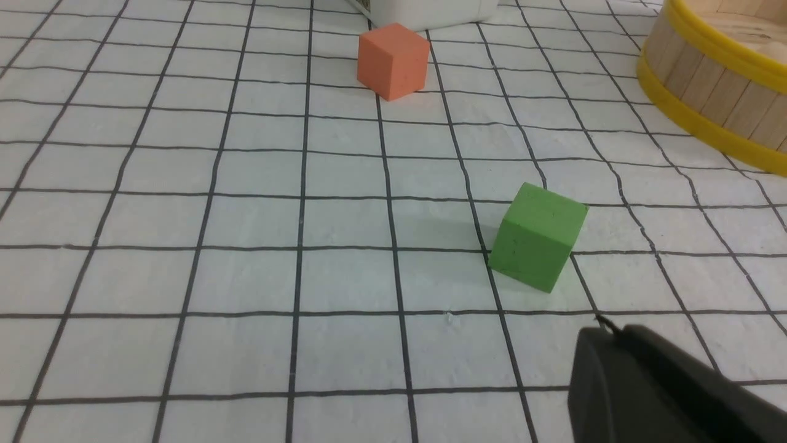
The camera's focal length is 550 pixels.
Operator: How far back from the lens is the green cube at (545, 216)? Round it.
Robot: 27 centimeters
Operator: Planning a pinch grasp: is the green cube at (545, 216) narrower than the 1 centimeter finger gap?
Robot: No
